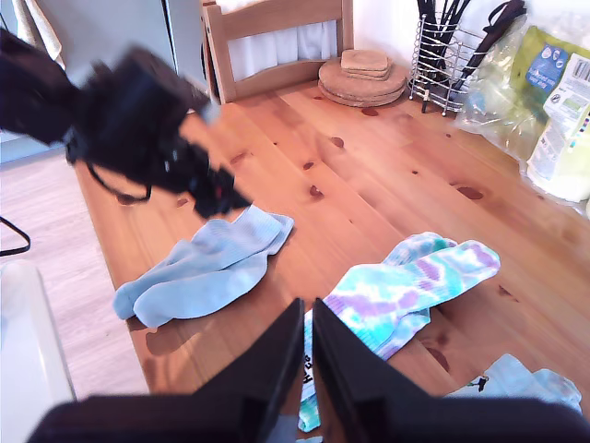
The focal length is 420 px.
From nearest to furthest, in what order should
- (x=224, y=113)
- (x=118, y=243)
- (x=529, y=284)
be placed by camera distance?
(x=529, y=284)
(x=118, y=243)
(x=224, y=113)

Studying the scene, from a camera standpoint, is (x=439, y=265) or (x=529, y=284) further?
(x=529, y=284)

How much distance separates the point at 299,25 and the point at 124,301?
2.225ft

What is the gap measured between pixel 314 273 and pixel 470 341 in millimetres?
194

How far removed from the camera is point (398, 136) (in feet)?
2.524

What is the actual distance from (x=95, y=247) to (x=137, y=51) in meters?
1.380

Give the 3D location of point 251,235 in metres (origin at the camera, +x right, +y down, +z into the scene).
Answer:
(-0.067, 0.016, 0.559)

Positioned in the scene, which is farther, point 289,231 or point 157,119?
point 289,231

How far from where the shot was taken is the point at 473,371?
43.6 cm

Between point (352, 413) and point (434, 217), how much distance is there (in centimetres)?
56.7

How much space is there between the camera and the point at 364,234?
0.582 metres

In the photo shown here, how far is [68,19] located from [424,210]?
171.5cm

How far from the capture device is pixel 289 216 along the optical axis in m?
0.608

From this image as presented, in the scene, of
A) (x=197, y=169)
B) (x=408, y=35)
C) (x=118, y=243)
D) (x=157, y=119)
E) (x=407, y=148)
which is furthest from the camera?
(x=408, y=35)

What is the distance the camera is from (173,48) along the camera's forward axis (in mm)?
1881

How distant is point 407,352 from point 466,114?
49.9 centimetres

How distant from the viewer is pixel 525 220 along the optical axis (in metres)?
0.606

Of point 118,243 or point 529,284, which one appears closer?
point 529,284

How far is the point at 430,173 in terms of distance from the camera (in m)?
0.688

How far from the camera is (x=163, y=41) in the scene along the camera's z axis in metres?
1.883

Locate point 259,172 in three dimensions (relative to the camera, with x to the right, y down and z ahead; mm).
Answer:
(-69, -85, 688)

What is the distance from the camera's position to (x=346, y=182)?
2.192 ft

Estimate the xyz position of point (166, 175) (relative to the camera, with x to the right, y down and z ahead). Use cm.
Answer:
(-13.0, -4.6, 40.4)
